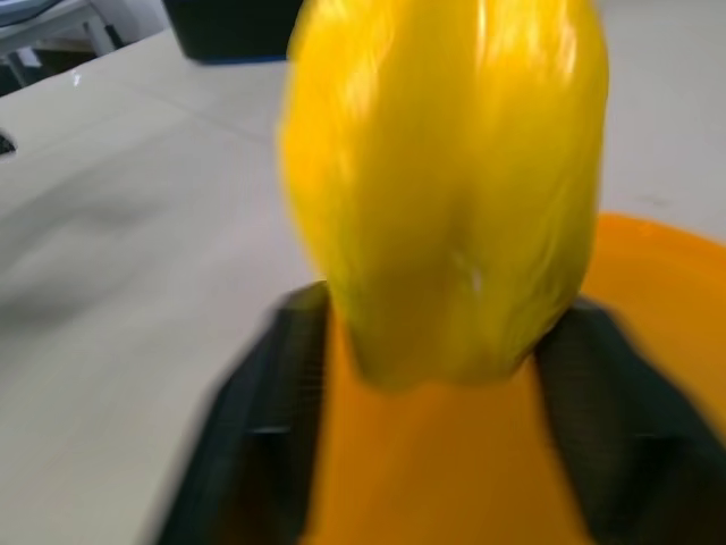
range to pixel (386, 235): 67 millimetres.
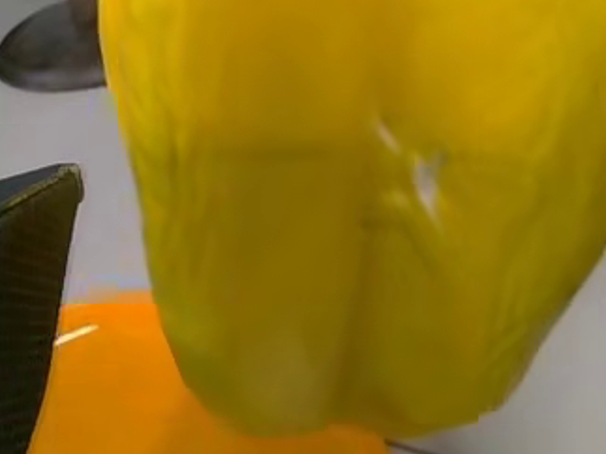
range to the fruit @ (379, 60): 61 millimetres.
